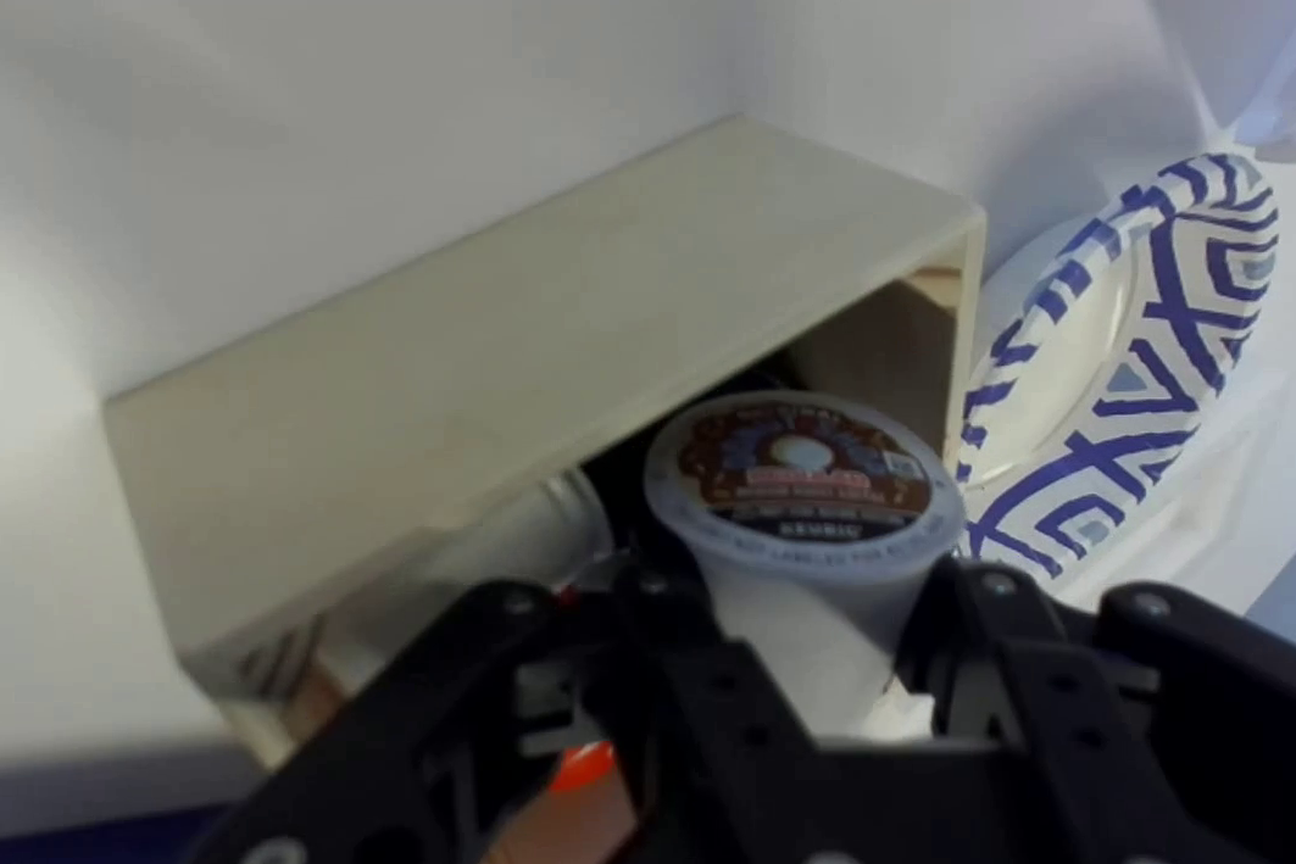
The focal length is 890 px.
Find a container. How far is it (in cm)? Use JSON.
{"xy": [808, 501], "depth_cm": 14.0}
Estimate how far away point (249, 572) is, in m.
0.110
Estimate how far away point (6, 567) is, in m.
0.150
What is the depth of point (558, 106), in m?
0.160
